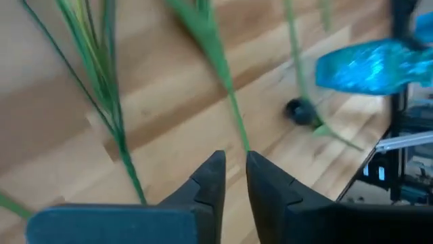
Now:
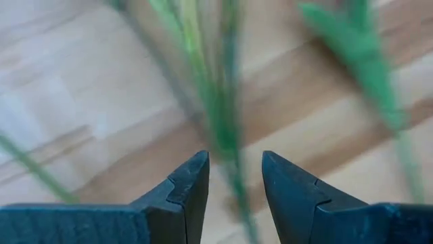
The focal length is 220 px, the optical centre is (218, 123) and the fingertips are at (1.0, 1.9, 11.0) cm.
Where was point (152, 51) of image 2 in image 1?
out of view
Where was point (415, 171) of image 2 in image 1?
[243, 119]
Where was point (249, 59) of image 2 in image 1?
[122, 22]
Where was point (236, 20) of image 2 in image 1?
out of view
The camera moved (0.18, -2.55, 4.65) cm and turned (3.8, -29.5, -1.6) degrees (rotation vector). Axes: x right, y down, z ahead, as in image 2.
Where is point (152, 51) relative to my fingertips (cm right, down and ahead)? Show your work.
In image 1: out of view, so can't triangulate
Depth ≈ 13.1 cm
Right of the camera = (x − centre x) × depth ÷ focal length = (152 − 218) × 13.1 ÷ 220 = -3.9 cm
Down from the camera = (y − centre y) × depth ÷ focal length = (51 − 123) × 13.1 ÷ 220 = -4.3 cm
From the fingertips = (right, down, depth) − fingertips = (-3.9, -4.3, 13.1) − (1.0, 1.9, 11.0) = (-4.9, -6.2, 2.1) cm
Between the fingers? no
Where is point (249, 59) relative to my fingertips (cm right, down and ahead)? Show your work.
In image 1: (122, 22)
Lens distortion: small, but the point shifts too little to triangulate reliably
Depth ≈ 14.0 cm
Right of the camera = (x − centre x) × depth ÷ focal length = (249 − 218) × 14.0 ÷ 220 = 2.0 cm
Down from the camera = (y − centre y) × depth ÷ focal length = (59 − 123) × 14.0 ÷ 220 = -4.1 cm
From the fingertips = (right, down, depth) − fingertips = (2.0, -4.1, 14.0) − (1.0, 1.9, 11.0) = (1.0, -6.0, 3.0) cm
Between the fingers? no
